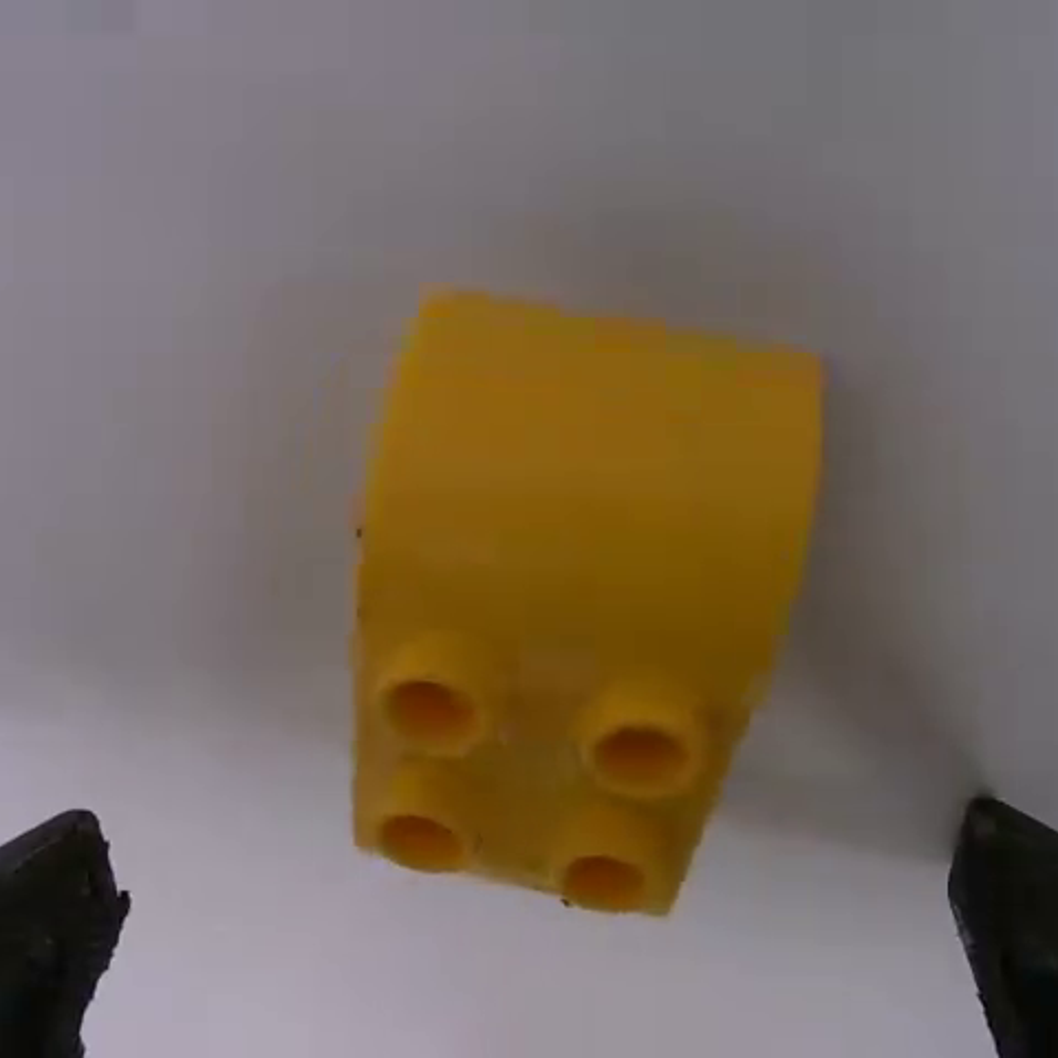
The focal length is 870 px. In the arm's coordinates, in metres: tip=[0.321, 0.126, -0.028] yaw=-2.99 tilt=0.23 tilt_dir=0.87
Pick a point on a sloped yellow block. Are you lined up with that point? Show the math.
Sloped yellow block: pixel (580, 532)
Where the gripper would land: (547, 788)
Gap right in the picture ≈ 0.005 m
Gap up in the picture ≈ 0.049 m
Picture right, in the arm's axes = (cos(yaw), sin(yaw)) = (cos(-2.99), sin(-2.99)) = (-0.989, -0.151)
Picture up, in the arm's axes = (-sin(yaw), cos(yaw)) = (0.151, -0.989)
Move = gap right × picture right + gap up × picture up = 0.005 × (-0.989, -0.151) + 0.049 × (0.151, -0.989) = (0.002, -0.049) m
Target = tip + move = (0.321, 0.126) + (0.002, -0.049) = (0.323, 0.077) m
Distance to move = √(0.002² + (-0.049)²) = 0.049 m
Lined up (within 0.02 m)? 0.049 ≥ 0.02, so no
